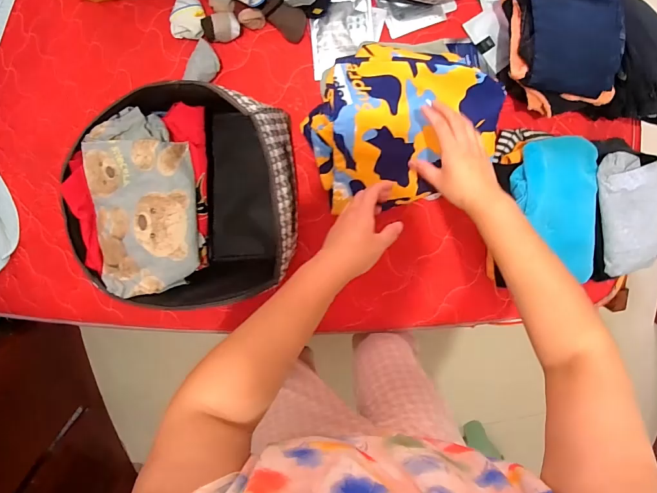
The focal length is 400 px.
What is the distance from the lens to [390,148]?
597 mm

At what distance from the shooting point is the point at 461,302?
0.831 metres

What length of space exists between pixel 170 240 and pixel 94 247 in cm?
17.3

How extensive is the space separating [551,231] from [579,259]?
0.335 ft

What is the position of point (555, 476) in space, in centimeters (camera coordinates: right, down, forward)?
(18.2, 20.5, 25.9)

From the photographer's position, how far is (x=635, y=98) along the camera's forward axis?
1.809 ft

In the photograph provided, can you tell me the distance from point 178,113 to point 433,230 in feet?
1.800

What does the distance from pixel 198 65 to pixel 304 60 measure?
0.210m

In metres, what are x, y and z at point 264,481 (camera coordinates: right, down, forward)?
(-0.062, 0.194, 0.287)

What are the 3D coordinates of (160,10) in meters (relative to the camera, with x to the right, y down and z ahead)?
(-0.377, -0.469, 0.667)

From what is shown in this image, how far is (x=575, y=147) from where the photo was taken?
63.6 cm

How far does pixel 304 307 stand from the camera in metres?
0.435

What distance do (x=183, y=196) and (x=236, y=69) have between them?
26.7cm

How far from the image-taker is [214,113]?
731 mm

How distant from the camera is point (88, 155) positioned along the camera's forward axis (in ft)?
1.999

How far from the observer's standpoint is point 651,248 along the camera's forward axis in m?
0.646

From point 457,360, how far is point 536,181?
88.6cm

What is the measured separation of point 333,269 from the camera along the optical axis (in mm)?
441
